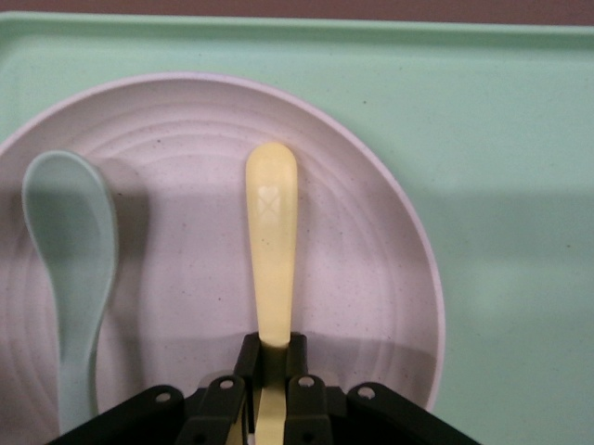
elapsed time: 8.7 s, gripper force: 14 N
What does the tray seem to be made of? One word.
Plastic
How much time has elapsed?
8.7 seconds have elapsed.
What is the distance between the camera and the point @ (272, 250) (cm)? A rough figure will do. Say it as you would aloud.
Fourteen centimetres
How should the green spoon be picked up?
Grip it gently by its narrow handle and lift it straight up off the plate.
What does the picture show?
A black gripper holds a yellow utensil over a pale pink plate with a light green spoon on it, all on a mint green tray.
